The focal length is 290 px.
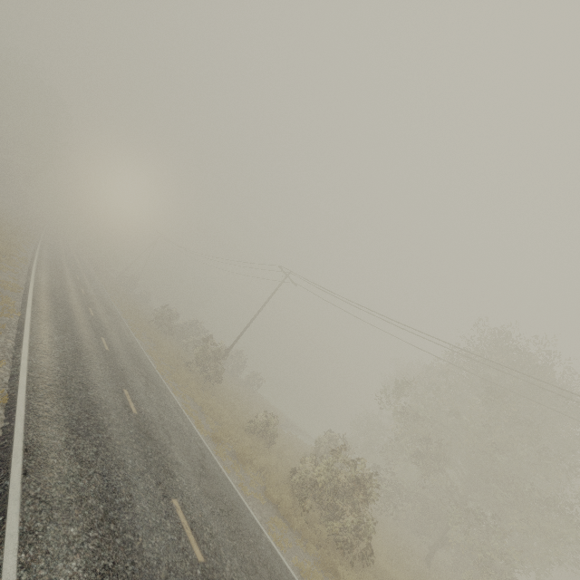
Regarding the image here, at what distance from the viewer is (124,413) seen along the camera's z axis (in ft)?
33.1

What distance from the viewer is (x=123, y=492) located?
6730mm

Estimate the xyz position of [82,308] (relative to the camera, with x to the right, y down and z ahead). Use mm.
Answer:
(-13638, 1218, 19016)

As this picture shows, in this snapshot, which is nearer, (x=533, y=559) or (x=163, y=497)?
(x=163, y=497)

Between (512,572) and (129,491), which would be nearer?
(129,491)

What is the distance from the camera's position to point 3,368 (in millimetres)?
8391

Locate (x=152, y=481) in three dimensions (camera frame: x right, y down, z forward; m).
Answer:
(-3.67, 5.12, 7.75)

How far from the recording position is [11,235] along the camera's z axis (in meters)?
25.4

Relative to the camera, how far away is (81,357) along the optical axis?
472 inches

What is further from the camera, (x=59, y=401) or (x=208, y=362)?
(x=208, y=362)

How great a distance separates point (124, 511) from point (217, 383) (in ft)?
62.8

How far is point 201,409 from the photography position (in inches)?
689

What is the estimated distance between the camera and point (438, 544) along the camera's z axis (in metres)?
17.9

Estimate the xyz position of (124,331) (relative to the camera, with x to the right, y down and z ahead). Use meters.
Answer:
(-12.23, 3.05, 21.44)

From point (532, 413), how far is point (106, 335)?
2605 centimetres

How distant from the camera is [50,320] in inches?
537

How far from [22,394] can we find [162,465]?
4249mm

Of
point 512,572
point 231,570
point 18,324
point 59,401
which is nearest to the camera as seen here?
point 231,570

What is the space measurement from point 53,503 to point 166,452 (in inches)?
172

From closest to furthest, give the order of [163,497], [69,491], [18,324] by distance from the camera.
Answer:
[69,491] < [163,497] < [18,324]
